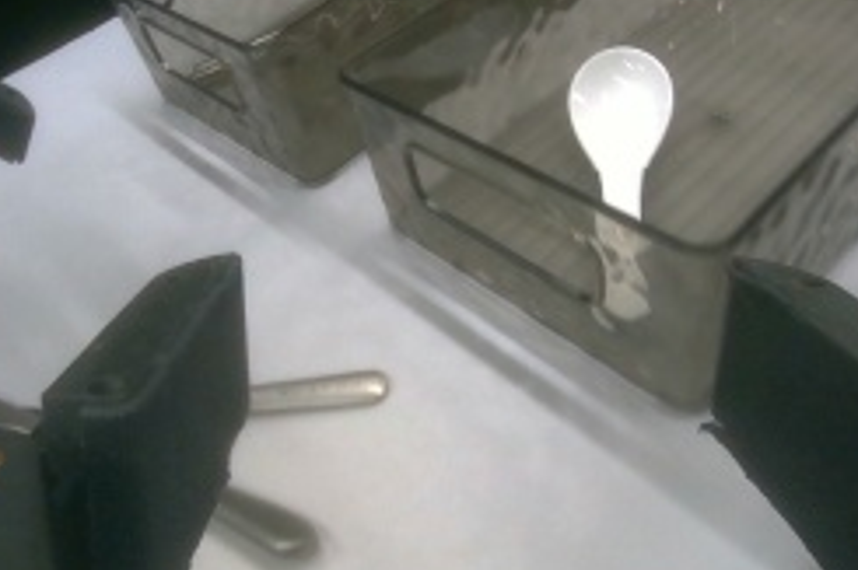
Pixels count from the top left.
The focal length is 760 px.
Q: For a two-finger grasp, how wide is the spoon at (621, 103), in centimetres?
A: 3.7 cm
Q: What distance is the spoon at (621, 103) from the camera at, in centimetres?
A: 31.6 cm
